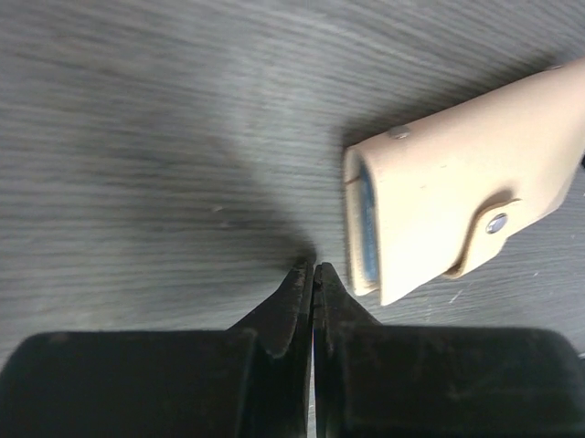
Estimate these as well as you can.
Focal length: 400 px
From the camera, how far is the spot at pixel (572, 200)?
Roughly 218 mm.
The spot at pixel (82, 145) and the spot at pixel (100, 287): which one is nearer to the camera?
The spot at pixel (82, 145) is closer.
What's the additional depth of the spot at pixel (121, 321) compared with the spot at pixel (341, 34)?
My estimate is 21 mm.
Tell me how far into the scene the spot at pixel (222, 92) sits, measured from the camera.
Depth: 102 mm.
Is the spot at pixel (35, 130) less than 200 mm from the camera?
Yes.
